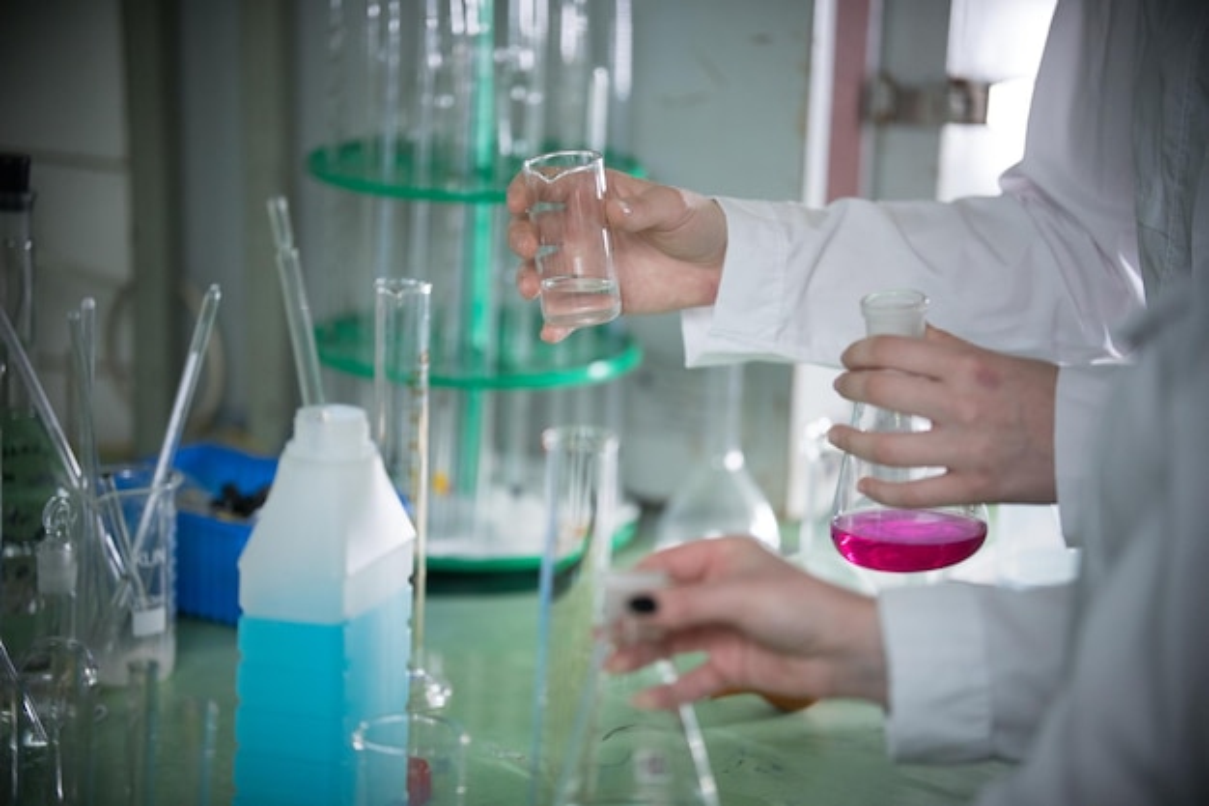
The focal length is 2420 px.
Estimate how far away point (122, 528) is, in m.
1.590
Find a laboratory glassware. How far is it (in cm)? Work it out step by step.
Location: (408, 445)
Edge pixels: (396, 279), (427, 708)
Span in the image = sqrt((427 - 396)^2 + (708 - 279)^2) = 430 px
True span: about 28.2 cm
Distance = focal length * true span / span in the image = 2420 * 28.2 / 430 = 158.7 cm
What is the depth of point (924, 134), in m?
2.054
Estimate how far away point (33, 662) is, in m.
1.474
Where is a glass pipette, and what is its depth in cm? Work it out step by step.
Location: (296, 302)
Edge pixels: (277, 196), (313, 404)
Span in the image = sqrt((313 - 277)^2 + (404 - 196)^2) = 211 px
True span: about 13.9 cm
Distance = focal length * true span / span in the image = 2420 * 13.9 / 211 = 159.4 cm
